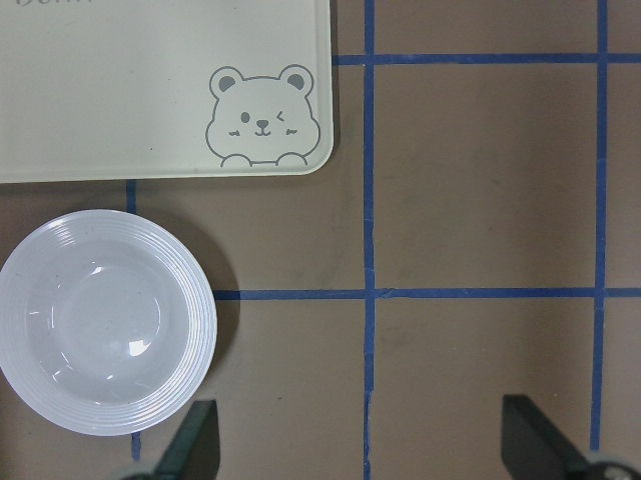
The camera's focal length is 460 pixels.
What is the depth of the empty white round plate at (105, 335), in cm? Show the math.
Real size ≈ 22.6 cm
Edges: (108, 210), (108, 435)
Apparent size = 435 − 210 = 225 px
Depth = focal length × real size ÷ apparent size = 460 × 22.6 ÷ 225 = 46.2 cm
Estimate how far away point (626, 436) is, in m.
0.487
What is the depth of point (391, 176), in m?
0.475
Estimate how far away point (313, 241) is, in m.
0.479
